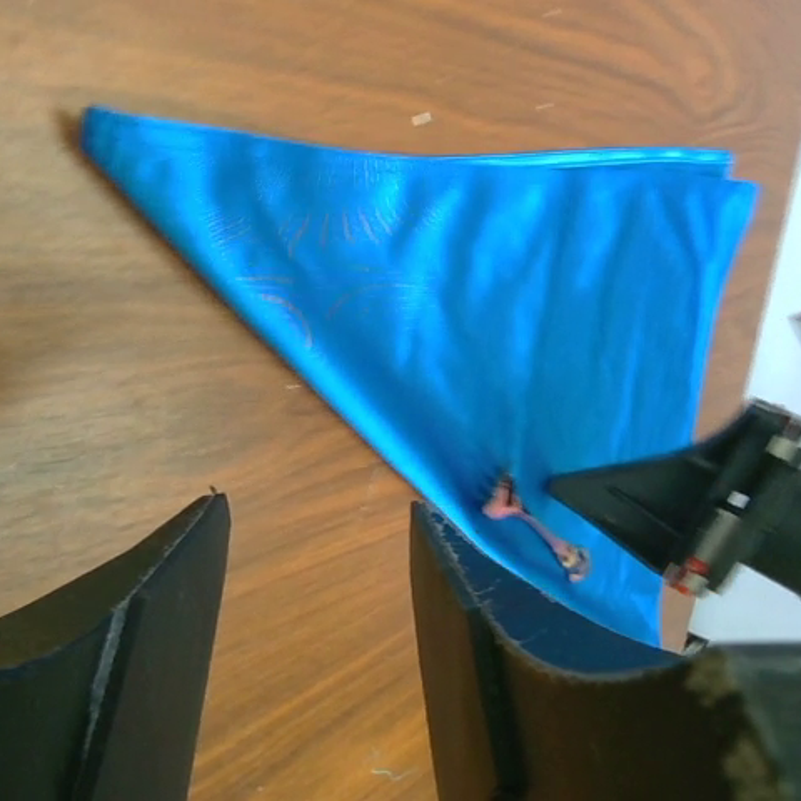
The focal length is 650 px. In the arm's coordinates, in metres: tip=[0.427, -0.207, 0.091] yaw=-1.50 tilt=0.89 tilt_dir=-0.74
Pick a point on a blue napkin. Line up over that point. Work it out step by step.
Blue napkin: pixel (499, 316)
Spot straight below the gripper: (156, 431)
Error right in the picture ≈ 0.179 m
Error up in the picture ≈ 0.020 m
Picture right, in the arm's axes = (cos(yaw), sin(yaw)) = (cos(-1.50), sin(-1.50)) = (0.071, -0.997)
Picture up, in the arm's axes = (-sin(yaw), cos(yaw)) = (0.997, 0.071)
Move = error right × picture right + error up × picture up = 0.179 × (0.071, -0.997) + 0.020 × (0.997, 0.071) = (0.033, -0.177) m
New position = tip + move = (0.427, -0.207) + (0.033, -0.177) = (0.460, -0.384) m
Length of the move = √(0.033² + (-0.177)²) = 0.180 m
Lined up already (within 0.02 m)? 0.180 ≥ 0.02, so no
